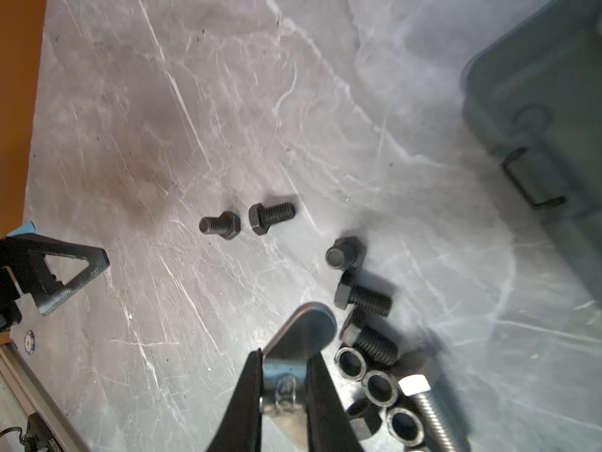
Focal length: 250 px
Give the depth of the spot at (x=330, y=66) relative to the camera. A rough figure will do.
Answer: 192mm
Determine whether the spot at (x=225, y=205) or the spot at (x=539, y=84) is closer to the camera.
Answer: the spot at (x=539, y=84)
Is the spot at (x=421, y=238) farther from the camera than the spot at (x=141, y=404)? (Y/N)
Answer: N
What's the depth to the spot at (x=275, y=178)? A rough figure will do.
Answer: 212mm
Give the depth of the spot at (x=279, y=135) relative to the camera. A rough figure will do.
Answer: 211mm
